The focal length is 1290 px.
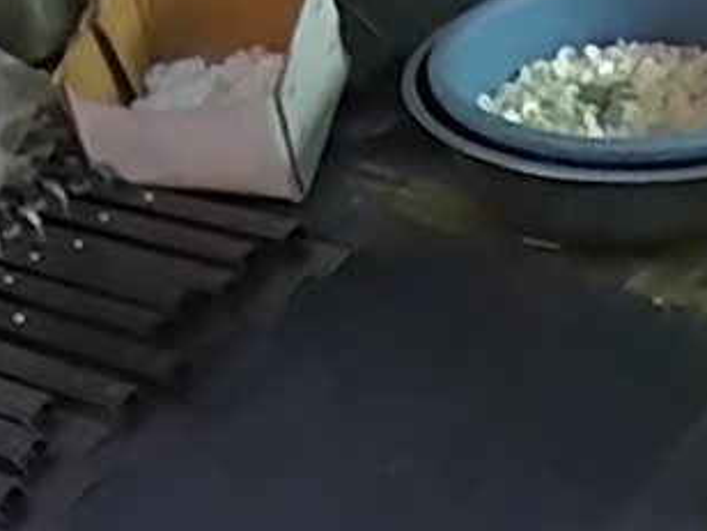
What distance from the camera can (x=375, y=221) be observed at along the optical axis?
692mm

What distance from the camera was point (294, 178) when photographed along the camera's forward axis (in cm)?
69.7

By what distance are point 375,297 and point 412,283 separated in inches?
0.88

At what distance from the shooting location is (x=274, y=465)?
0.523 metres

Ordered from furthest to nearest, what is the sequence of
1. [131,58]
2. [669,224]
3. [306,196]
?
[131,58]
[306,196]
[669,224]

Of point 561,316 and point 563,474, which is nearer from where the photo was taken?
point 563,474

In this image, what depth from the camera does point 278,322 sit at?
1.992 feet

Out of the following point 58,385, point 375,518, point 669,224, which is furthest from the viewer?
point 669,224

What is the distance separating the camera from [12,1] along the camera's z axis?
2.838 feet

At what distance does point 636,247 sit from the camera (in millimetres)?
636

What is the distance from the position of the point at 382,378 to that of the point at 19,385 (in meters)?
0.162

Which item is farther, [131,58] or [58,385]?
[131,58]

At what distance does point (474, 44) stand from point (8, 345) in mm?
304

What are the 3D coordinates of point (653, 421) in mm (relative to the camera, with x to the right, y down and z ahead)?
(123, 64, 541)

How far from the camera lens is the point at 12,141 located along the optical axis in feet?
2.320

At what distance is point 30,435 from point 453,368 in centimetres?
18.7

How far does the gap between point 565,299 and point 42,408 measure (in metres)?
0.247

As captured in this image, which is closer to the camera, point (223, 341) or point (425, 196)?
point (223, 341)

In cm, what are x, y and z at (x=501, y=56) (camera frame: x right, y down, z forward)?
(8.3, -11.7, 73.1)

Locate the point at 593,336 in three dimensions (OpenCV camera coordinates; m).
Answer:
(0.109, 0.032, 0.595)

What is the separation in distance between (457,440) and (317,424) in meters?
0.058

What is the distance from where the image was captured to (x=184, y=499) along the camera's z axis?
1.664ft

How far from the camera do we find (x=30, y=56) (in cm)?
90.4
